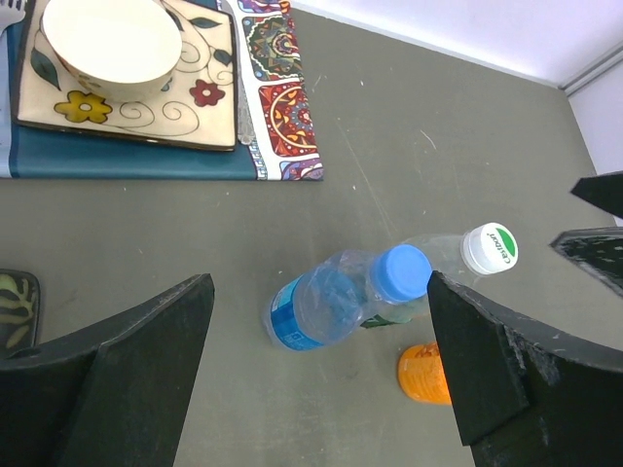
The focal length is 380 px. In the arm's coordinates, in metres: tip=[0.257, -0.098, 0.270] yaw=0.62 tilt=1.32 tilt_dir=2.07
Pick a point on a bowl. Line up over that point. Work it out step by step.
Bowl: at (120, 46)
Spot straight below the gripper: (213, 354)
Offset right in the image ≈ -0.131 m
Offset up in the image ≈ 0.263 m
Image right, in the arm's axes = (cos(yaw), sin(yaw)) = (cos(0.62), sin(0.62)) = (0.814, 0.581)
Image up, in the arm's axes = (-sin(yaw), cos(yaw)) = (-0.581, 0.814)
Move = offset right × image right + offset up × image up = -0.131 × (0.814, 0.581) + 0.263 × (-0.581, 0.814) = (-0.259, 0.138) m
Target = tip + move = (0.257, -0.098) + (-0.259, 0.138) = (-0.002, 0.040) m
Length of the move = √((-0.259)² + 0.138²) = 0.293 m
Lined up to begin with (within 0.02 m)? 0.293 ≥ 0.02, so no
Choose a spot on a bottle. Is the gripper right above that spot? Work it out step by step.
Bottle: at (323, 305)
Spot straight below the gripper: (213, 354)
Offset right in the image ≈ 0.051 m
Offset up in the image ≈ 0.019 m
Image right, in the arm's axes = (cos(yaw), sin(yaw)) = (cos(0.62), sin(0.62)) = (0.814, 0.581)
Image up, in the arm's axes = (-sin(yaw), cos(yaw)) = (-0.581, 0.814)
Move = offset right × image right + offset up × image up = 0.051 × (0.814, 0.581) + 0.019 × (-0.581, 0.814) = (0.030, 0.045) m
Target = tip + move = (0.257, -0.098) + (0.030, 0.045) = (0.287, -0.053) m
Length of the move = √(0.030² + 0.045²) = 0.054 m
Lined up (within 0.02 m)? 0.054 ≥ 0.02, so no
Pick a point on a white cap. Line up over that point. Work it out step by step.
White cap: at (490, 247)
Spot straight below the gripper: (213, 354)
Offset right in the image ≈ 0.131 m
Offset up in the image ≈ 0.047 m
Image right, in the arm's axes = (cos(yaw), sin(yaw)) = (cos(0.62), sin(0.62)) = (0.814, 0.581)
Image up, in the arm's axes = (-sin(yaw), cos(yaw)) = (-0.581, 0.814)
Move = offset right × image right + offset up × image up = 0.131 × (0.814, 0.581) + 0.047 × (-0.581, 0.814) = (0.079, 0.114) m
Target = tip + move = (0.257, -0.098) + (0.079, 0.114) = (0.336, 0.016) m
Length of the move = √(0.079² + 0.114²) = 0.139 m
Lined up to begin with (within 0.02 m)? 0.139 ≥ 0.02, so no
